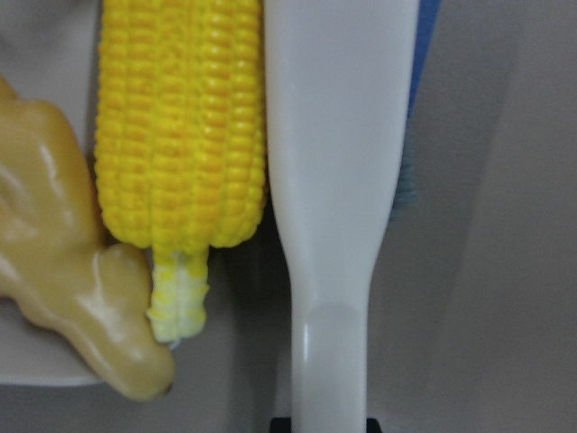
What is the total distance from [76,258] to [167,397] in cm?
8.0

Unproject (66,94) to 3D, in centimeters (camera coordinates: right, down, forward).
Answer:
(-7.9, -4.3, 14.8)

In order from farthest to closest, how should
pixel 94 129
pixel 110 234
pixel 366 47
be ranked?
pixel 94 129 > pixel 110 234 > pixel 366 47

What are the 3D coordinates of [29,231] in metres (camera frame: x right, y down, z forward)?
(-0.072, 0.004, 0.115)

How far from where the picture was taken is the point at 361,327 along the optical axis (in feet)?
0.372

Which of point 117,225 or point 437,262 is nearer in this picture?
point 117,225

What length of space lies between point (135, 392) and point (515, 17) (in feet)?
0.598

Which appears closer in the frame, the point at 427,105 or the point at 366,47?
the point at 366,47

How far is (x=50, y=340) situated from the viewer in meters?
0.138

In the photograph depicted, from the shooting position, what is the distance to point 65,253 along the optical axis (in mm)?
116

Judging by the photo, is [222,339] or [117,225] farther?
[222,339]

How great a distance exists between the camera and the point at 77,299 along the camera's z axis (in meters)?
0.118

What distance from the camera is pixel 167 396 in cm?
16.8

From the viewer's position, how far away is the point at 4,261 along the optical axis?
114 mm

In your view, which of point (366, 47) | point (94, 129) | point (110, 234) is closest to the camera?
point (366, 47)

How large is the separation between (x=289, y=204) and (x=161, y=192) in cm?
3.4

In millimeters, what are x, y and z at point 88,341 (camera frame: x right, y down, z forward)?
(-57, 36, 119)

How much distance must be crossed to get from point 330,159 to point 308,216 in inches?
0.62

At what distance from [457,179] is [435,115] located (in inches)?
1.03

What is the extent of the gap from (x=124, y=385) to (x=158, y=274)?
34 millimetres

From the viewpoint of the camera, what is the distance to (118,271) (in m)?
0.121

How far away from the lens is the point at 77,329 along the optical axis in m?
0.118

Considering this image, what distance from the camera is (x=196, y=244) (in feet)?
0.378
